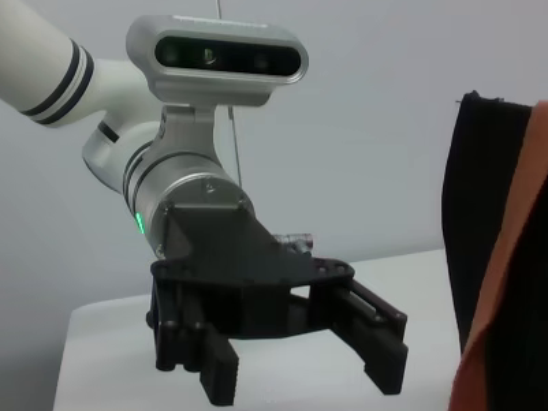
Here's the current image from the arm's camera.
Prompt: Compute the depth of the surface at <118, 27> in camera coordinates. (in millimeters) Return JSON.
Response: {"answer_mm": 806}

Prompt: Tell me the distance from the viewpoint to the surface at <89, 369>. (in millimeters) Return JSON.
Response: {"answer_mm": 646}

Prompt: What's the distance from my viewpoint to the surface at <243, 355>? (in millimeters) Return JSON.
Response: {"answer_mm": 646}

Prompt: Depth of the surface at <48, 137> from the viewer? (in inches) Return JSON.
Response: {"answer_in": 31.9}

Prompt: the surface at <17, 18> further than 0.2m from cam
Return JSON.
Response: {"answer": true}

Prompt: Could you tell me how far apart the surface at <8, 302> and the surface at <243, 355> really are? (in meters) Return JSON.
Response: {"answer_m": 0.304}

